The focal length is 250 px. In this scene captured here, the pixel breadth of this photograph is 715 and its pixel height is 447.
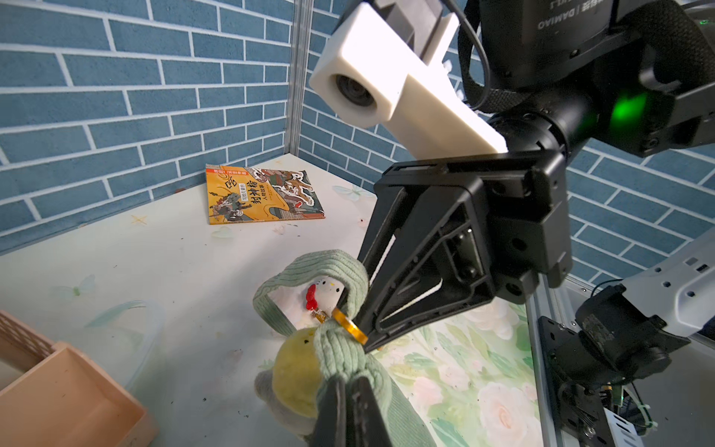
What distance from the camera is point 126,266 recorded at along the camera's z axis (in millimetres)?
353

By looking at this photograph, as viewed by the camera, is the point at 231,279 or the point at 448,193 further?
the point at 231,279

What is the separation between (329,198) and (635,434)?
0.635 m

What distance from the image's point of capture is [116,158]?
0.420 meters

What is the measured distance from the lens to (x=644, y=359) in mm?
296

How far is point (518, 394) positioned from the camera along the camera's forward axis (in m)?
0.353

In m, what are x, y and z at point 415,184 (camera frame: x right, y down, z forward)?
(0.035, -0.027, 0.134)

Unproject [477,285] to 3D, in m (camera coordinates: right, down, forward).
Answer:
(0.069, 0.023, 0.135)

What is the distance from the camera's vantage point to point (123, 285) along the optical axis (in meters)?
0.331

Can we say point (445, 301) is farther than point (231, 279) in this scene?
No

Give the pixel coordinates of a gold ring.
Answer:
(348, 324)

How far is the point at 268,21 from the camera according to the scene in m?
0.563

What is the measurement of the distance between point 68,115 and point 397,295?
507 mm

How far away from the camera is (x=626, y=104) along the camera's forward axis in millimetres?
143

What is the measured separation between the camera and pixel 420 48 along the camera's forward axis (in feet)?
0.321

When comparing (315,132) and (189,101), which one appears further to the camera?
(315,132)

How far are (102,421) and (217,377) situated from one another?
0.313 ft

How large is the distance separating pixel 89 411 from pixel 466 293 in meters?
0.335
